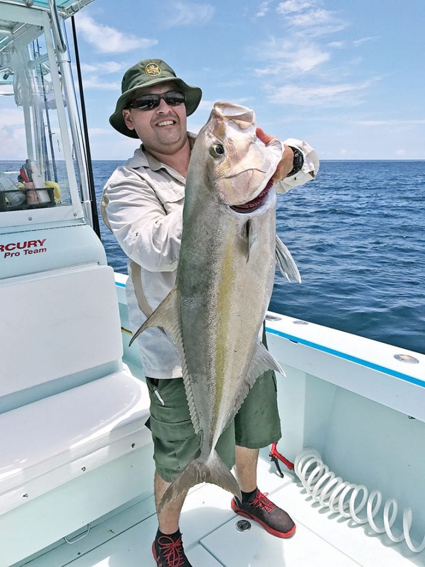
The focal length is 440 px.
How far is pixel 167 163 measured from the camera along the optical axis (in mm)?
2105

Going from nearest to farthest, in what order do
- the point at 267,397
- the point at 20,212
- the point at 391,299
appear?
the point at 267,397 → the point at 20,212 → the point at 391,299

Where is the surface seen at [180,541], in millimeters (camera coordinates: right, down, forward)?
(-166, 1318, 2260)

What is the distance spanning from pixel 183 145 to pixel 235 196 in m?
0.94

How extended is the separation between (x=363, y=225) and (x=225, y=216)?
1829 cm

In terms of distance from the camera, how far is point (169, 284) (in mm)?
1941

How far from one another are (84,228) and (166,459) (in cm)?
180

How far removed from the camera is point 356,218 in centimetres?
2017

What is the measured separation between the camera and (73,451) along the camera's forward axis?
2264 millimetres

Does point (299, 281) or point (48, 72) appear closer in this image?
point (299, 281)

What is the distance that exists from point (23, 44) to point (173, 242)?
7.99 feet

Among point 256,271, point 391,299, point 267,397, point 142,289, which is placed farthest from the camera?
point 391,299

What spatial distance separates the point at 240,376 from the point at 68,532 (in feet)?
4.82

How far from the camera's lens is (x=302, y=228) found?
57.7ft

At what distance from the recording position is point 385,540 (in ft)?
7.84

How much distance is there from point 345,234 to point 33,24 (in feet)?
47.5

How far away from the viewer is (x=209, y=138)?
1.33m

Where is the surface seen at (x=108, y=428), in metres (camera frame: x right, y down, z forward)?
(-0.57, 0.79, 2.40)

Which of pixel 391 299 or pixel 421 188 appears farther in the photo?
pixel 421 188

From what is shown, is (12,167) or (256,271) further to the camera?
(12,167)

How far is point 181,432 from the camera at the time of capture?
6.81ft

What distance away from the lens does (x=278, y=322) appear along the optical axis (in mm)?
3070

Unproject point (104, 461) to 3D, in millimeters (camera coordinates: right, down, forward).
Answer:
(-581, 955, 2367)
